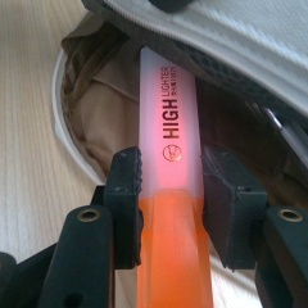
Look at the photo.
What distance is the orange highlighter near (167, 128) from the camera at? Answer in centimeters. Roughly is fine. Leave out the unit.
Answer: 9
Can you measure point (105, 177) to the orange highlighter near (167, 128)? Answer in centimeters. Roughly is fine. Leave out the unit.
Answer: 5
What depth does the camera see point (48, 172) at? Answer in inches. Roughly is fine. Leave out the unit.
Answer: 6
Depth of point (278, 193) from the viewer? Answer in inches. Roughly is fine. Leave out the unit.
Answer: 5
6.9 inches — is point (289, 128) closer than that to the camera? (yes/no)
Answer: yes
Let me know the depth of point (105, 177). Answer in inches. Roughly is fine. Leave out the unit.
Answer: 5
